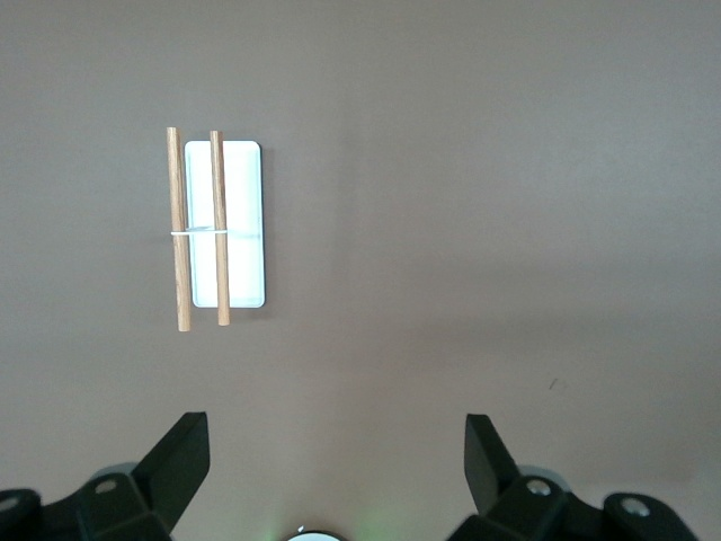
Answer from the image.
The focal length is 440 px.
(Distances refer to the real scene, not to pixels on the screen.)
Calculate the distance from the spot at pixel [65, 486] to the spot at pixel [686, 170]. 108.1 centimeters
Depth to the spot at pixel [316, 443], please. 69.5 centimeters
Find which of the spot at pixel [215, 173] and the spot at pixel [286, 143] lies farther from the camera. the spot at pixel [286, 143]
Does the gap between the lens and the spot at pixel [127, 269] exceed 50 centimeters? yep
